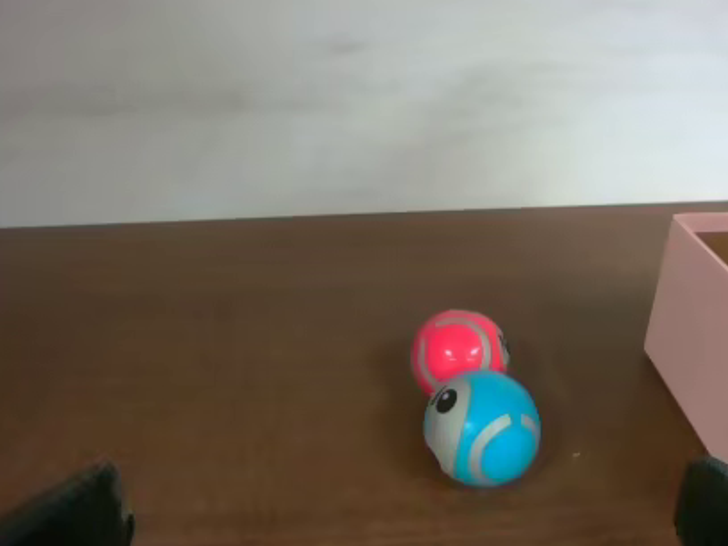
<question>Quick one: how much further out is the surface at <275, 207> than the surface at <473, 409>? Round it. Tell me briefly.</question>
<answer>36 centimeters.</answer>
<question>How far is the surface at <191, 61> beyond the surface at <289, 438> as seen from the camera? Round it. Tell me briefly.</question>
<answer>Something like 23 centimeters.</answer>
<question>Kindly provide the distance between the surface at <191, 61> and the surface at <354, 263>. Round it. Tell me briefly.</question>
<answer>Approximately 25 centimeters.</answer>
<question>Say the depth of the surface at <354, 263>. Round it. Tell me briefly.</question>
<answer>I'd estimate 53 centimeters.</answer>
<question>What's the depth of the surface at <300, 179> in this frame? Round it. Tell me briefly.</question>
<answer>Approximately 62 centimeters.</answer>
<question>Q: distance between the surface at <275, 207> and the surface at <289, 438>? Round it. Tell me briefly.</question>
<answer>Somewhere around 34 centimeters.</answer>
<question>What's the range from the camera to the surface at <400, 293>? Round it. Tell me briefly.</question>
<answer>Around 48 centimeters.</answer>
